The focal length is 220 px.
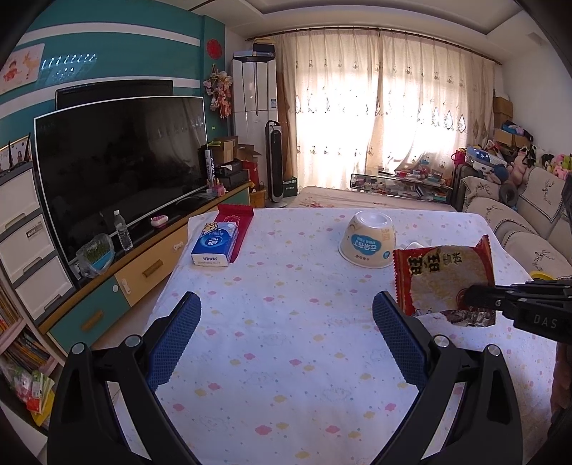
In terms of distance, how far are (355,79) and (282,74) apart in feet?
3.083

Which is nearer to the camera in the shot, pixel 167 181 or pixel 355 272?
pixel 355 272

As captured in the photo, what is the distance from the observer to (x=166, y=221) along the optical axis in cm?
128.4

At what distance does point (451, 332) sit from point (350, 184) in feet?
8.047

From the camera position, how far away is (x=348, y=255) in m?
0.301

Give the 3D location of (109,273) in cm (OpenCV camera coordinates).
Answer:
(-88.9, 19.0, 84.6)

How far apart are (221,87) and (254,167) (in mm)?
979

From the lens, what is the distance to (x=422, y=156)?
2244 millimetres

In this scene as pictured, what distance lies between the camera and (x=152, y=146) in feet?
4.193

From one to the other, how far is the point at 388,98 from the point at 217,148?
207.9 centimetres

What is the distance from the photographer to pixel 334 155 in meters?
2.607

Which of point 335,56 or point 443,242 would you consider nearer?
point 443,242

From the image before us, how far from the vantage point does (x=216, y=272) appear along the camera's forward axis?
0.283 meters

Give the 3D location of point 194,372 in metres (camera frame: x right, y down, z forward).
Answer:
(-0.078, 0.120, 0.154)

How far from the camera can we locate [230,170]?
1922 millimetres

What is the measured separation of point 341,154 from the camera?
2.578 m

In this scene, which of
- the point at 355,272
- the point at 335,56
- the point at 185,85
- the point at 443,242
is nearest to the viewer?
the point at 355,272

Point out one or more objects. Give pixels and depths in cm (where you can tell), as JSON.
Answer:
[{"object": "blue tissue pack", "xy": [215, 243], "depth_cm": 29.7}, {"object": "red packet", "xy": [238, 222]}]
